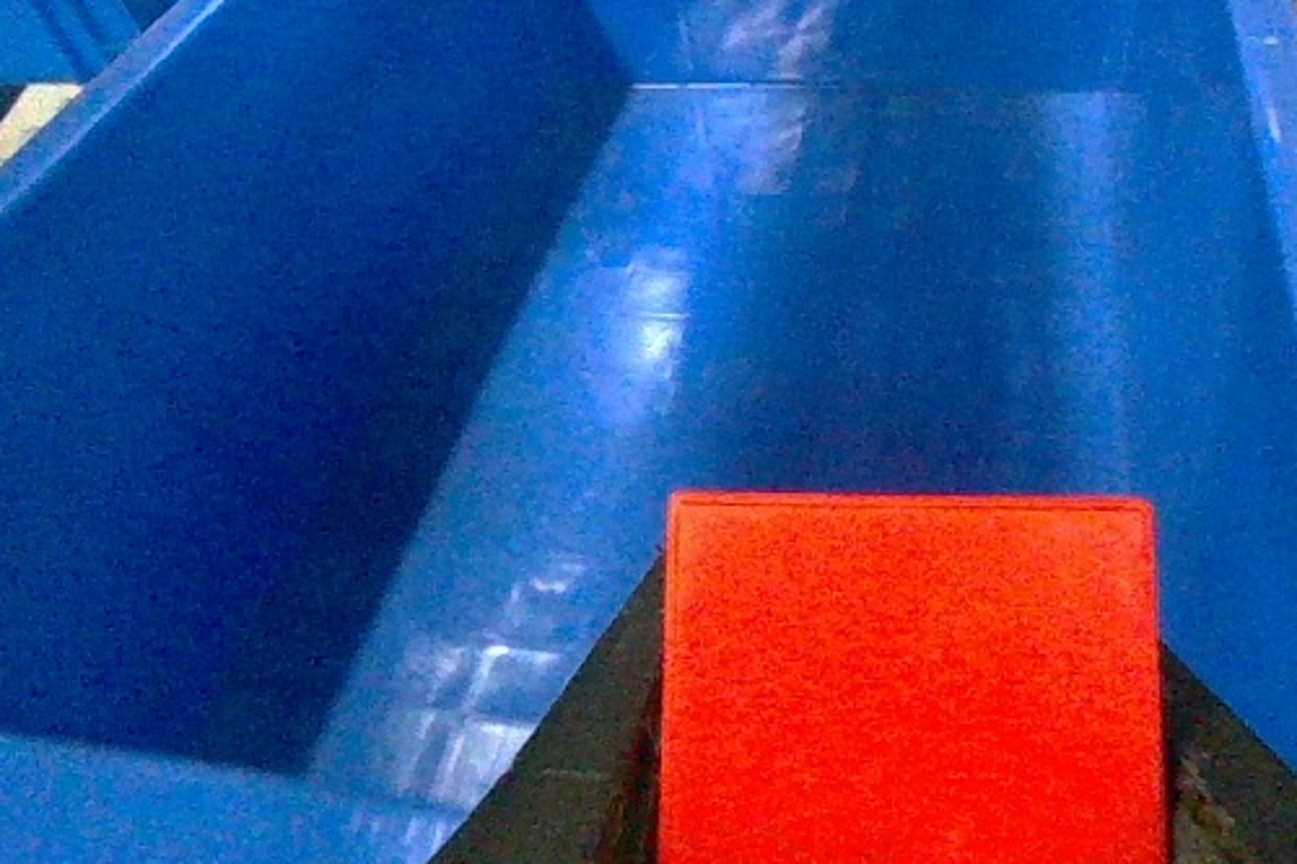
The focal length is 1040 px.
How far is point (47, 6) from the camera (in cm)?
64.4
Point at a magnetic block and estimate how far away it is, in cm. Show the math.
Pixel: (909, 727)
Edges: (660, 726), (1163, 726)
Size in pixels = 1163 − 660 = 503 px
True size ≈ 3.4 cm
Depth = focal length × true size / size in pixels = 1040 × 3.4 / 503 = 7.0 cm
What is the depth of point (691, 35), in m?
0.578
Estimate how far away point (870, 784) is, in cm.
7.0
